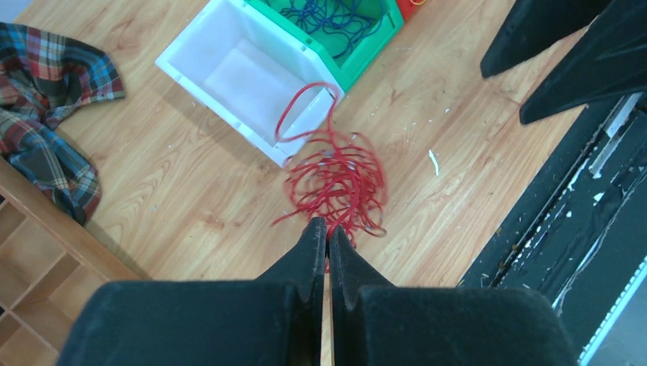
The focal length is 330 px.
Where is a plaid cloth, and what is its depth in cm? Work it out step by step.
Location: (59, 75)
Opposite edges: (32, 183), (67, 38)
Apparent span = √((67 − 32)² + (183 − 38)²) = 149 px
Real span ≈ 18.2 cm
Distance from the camera = focal length × real span ÷ apparent span = 330 × 18.2 ÷ 149 = 40.3 cm
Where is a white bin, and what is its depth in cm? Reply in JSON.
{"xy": [234, 59], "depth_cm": 44.5}
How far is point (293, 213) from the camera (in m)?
0.415
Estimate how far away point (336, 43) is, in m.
0.441
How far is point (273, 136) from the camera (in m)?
0.428
